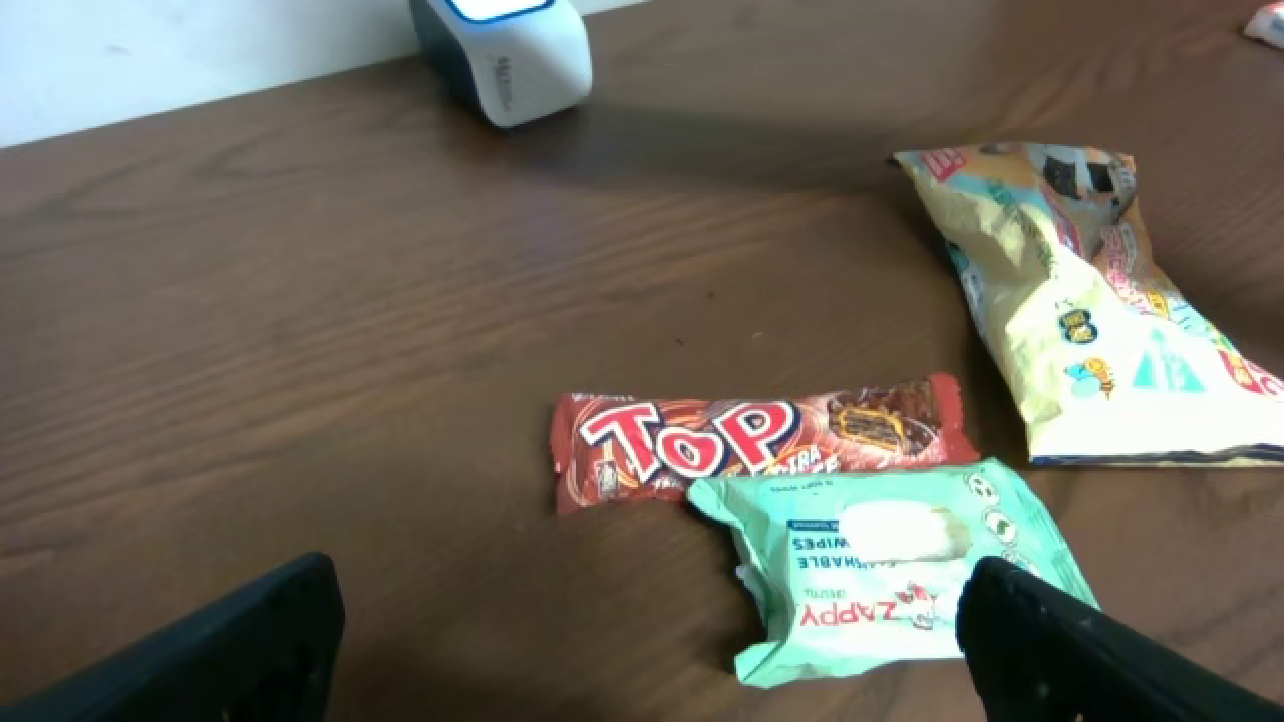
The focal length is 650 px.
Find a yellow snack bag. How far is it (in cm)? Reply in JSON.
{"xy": [1138, 392], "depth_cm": 24.3}
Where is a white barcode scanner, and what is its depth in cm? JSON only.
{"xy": [506, 47], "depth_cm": 41.2}
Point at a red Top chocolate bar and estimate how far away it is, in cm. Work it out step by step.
Position in the image: (634, 448)
Endpoints: (553, 455), (962, 409)
Apparent size = sqrt((962 - 553)^2 + (455 - 409)^2) = 412 px
True size: about 17.1 cm
Depth = focal length * true size / apparent size = 650 * 17.1 / 412 = 27.0 cm
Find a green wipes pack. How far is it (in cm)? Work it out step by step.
Position in the image: (863, 544)
Endpoints: (745, 581), (1059, 535)
Apparent size = sqrt((1059 - 745)^2 + (581 - 535)^2) = 317 px
True size: about 10.8 cm
Depth = focal length * true size / apparent size = 650 * 10.8 / 317 = 22.1 cm
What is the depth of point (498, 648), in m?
0.219
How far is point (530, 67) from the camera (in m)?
0.425
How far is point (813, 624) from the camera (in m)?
0.198
